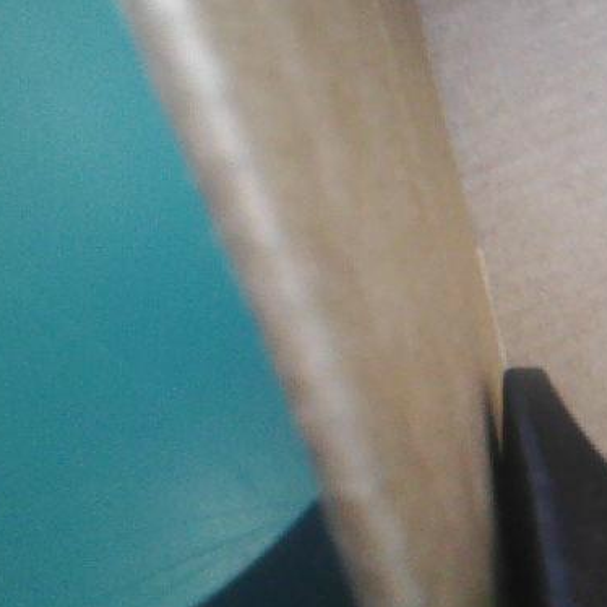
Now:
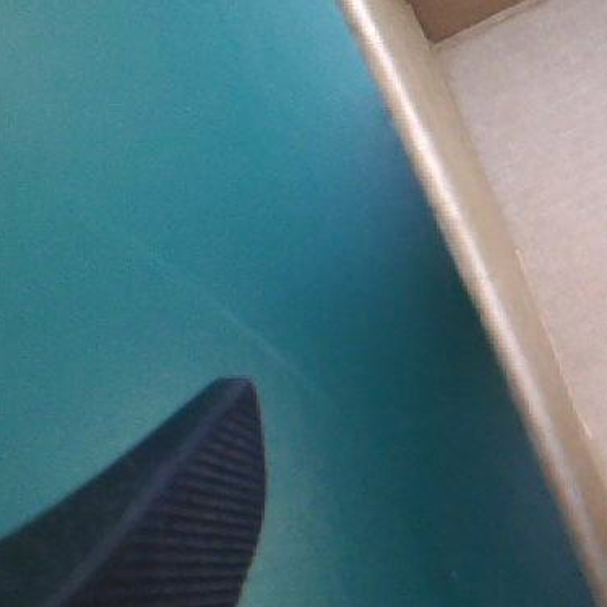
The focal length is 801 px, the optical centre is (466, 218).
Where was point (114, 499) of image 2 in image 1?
on the gripper
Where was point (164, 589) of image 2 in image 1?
on the gripper
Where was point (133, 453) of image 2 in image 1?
on the gripper
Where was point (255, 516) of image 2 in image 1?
on the gripper
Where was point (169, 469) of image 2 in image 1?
on the gripper
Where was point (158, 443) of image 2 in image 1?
on the gripper
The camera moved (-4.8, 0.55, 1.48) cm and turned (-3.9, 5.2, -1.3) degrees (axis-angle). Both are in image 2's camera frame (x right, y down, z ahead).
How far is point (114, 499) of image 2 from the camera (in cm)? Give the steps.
Same point in image 1: it moves with the camera, so can't triangulate
Depth ~ 8.4 cm
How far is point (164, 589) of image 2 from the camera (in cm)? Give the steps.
Same point in image 1: it moves with the camera, so can't triangulate
Depth ~ 8.6 cm
